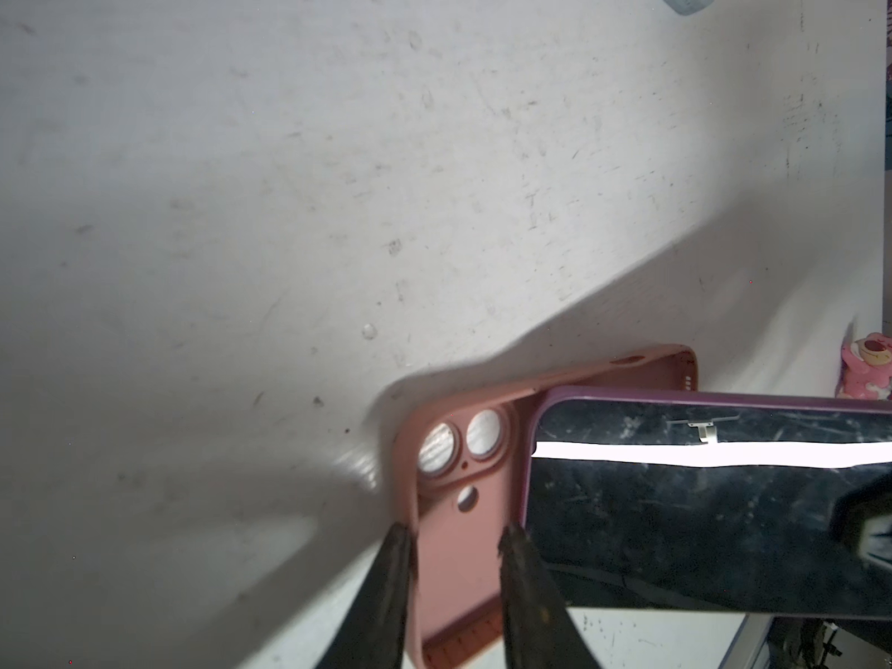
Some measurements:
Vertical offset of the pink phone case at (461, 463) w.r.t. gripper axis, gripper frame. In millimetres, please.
4 up
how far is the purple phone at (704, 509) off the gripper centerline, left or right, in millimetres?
80 to the right
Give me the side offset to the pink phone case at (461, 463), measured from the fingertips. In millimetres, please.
3 to the right
